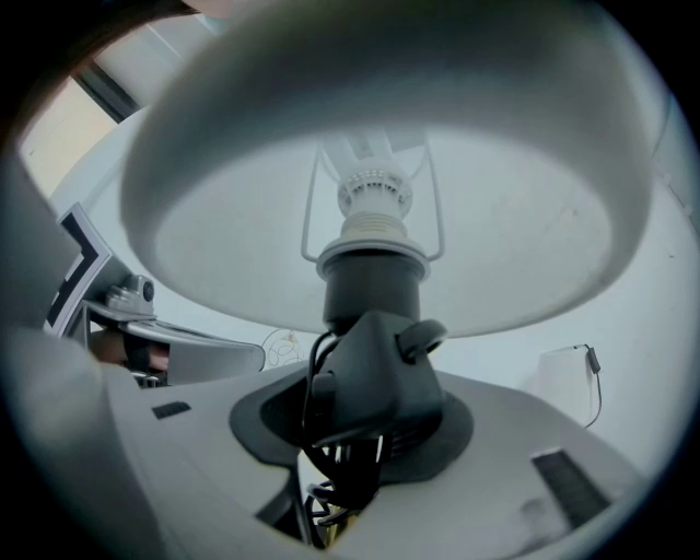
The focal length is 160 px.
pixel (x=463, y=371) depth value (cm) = 42.3
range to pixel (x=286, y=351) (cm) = 50.1
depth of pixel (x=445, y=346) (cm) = 47.8
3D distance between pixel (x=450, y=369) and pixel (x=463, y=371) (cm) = 4.3
